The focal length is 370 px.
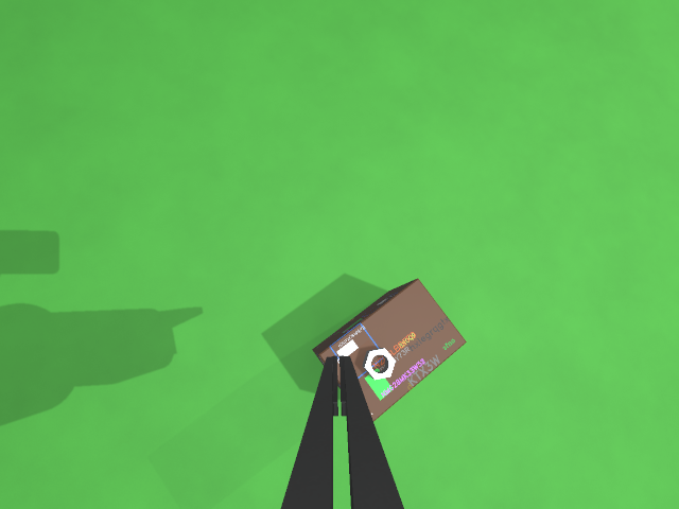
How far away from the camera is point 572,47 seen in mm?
386

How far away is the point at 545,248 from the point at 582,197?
2.65 inches

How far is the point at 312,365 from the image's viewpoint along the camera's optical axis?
0.288 metres

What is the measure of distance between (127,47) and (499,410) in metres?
0.439

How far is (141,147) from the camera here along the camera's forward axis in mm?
306

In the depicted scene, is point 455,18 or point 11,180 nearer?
point 11,180

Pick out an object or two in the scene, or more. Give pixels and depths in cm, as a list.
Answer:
- nut (387, 367): 21.4 cm
- box (403, 339): 22.6 cm

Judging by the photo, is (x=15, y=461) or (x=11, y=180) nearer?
(x=15, y=461)

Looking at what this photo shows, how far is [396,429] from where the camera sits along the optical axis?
285 mm

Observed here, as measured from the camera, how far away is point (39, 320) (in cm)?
27.0

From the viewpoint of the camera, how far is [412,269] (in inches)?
12.35

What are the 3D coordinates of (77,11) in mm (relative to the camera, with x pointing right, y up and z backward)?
(-229, 213, -325)

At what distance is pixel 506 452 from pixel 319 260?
0.212m

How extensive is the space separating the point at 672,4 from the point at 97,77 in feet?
1.978

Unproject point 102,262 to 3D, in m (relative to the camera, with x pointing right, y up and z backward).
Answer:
(-0.182, -0.006, -0.284)

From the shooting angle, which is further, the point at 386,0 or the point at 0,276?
the point at 386,0

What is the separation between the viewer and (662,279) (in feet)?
1.123

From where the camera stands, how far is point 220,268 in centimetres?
29.4
